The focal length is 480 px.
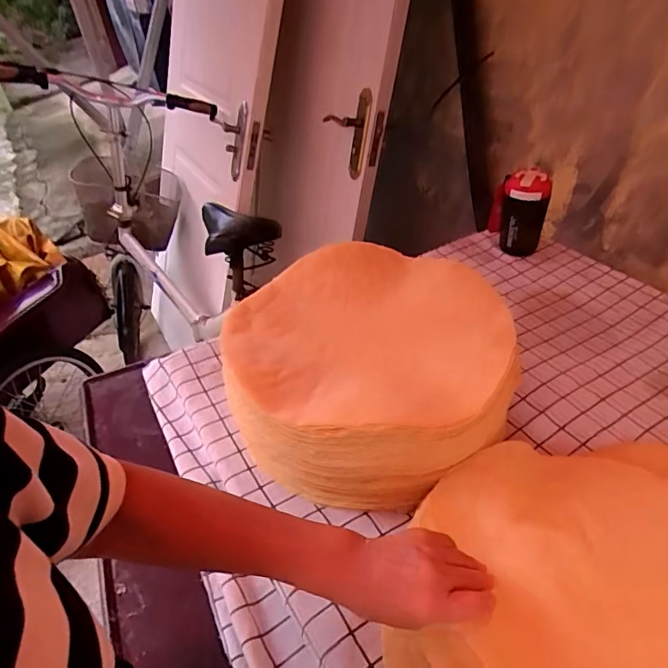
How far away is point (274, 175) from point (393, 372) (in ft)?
3.492

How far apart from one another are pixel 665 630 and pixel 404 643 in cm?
22.6

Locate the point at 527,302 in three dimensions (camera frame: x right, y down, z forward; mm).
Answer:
(347, -54, 841)

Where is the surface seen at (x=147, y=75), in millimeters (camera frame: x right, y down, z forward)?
(-811, -1121, 2258)

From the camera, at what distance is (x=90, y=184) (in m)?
1.543

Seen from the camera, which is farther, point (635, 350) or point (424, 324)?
point (635, 350)

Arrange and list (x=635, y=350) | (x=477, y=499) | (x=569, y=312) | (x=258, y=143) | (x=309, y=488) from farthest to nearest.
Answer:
(x=258, y=143), (x=569, y=312), (x=635, y=350), (x=309, y=488), (x=477, y=499)

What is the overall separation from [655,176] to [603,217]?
0.419ft

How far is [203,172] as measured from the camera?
161.2 cm

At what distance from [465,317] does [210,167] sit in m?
1.181

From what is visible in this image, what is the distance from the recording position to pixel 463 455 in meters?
0.505

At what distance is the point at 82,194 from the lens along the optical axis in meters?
1.590

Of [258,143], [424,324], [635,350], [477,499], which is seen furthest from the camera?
[258,143]

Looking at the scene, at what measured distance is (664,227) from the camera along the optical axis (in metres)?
0.895

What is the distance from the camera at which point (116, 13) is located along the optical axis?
239.6 cm

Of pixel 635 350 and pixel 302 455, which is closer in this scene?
pixel 302 455

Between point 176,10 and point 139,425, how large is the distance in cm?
158.9

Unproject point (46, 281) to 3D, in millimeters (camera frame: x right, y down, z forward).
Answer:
(-825, -146, 1457)

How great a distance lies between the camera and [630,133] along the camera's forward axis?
886 mm

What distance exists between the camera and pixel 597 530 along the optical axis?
45.2 centimetres

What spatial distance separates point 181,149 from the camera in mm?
1765

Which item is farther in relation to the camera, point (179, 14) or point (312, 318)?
point (179, 14)

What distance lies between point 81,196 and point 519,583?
165.9 cm
